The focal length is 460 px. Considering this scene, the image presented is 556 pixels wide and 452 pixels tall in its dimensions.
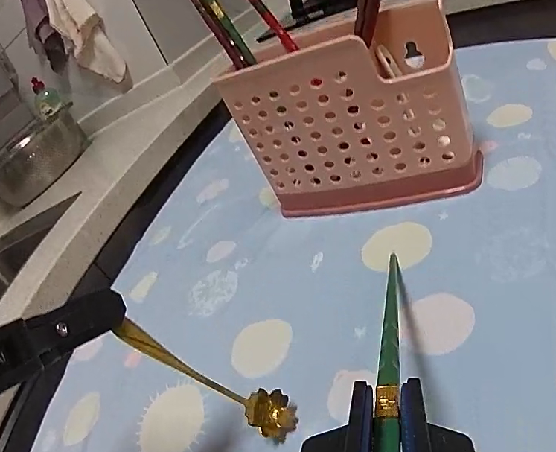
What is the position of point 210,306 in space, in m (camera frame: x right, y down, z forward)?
(-0.058, 0.065, 0.379)

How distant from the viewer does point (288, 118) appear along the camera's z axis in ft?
1.180

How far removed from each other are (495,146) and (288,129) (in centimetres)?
18.1

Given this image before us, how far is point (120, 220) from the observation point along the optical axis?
0.604 meters

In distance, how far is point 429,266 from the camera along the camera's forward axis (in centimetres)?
29.6

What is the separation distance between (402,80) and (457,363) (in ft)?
0.629

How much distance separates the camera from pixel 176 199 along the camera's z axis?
1.977ft

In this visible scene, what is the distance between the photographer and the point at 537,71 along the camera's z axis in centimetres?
44.3

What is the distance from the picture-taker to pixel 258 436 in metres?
0.257

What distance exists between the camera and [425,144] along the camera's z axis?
13.05 inches

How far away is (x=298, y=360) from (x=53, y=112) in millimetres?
1017

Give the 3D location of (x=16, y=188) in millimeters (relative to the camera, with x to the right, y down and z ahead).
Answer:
(-574, -95, 883)

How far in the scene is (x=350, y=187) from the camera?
380mm

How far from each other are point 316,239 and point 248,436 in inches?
6.92

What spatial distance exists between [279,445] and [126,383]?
171 mm

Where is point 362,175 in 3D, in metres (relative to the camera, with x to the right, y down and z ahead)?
(0.067, -0.041, 0.367)

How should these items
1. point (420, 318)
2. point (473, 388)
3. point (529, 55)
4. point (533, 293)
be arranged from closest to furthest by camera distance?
1. point (473, 388)
2. point (533, 293)
3. point (420, 318)
4. point (529, 55)

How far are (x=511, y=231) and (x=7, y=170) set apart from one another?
0.941 metres

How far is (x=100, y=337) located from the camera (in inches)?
16.84

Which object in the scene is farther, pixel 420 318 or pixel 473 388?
pixel 420 318

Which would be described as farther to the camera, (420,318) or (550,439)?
(420,318)

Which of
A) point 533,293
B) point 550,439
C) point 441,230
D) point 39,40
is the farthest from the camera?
point 39,40

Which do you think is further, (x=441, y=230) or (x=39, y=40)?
(x=39, y=40)
